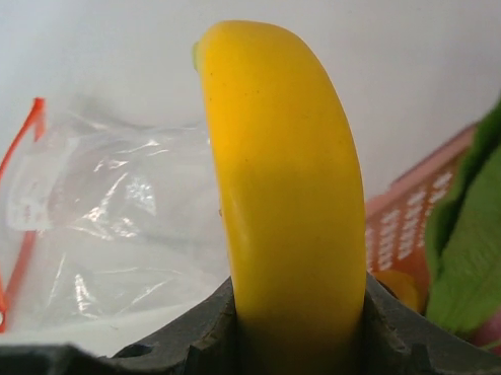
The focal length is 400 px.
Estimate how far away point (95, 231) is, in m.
0.413
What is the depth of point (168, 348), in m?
0.074
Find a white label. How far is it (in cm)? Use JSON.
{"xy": [38, 173], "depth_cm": 40.0}
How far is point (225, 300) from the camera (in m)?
0.104
